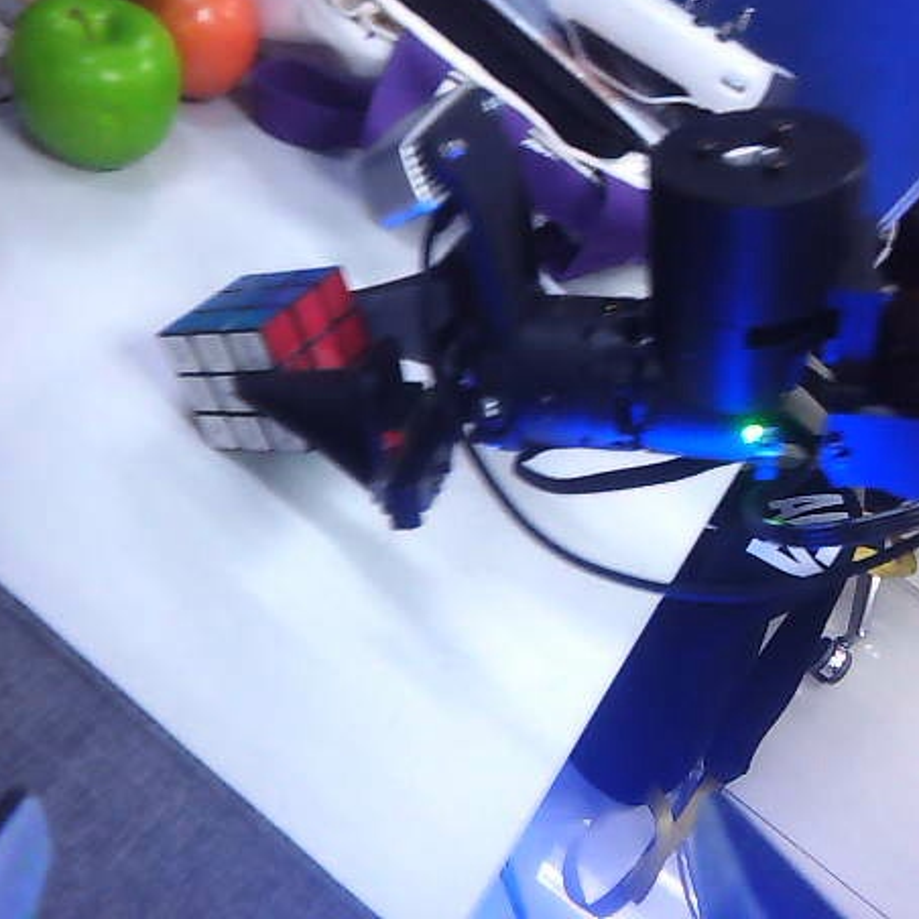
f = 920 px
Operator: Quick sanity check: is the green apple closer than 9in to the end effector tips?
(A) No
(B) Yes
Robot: (A)
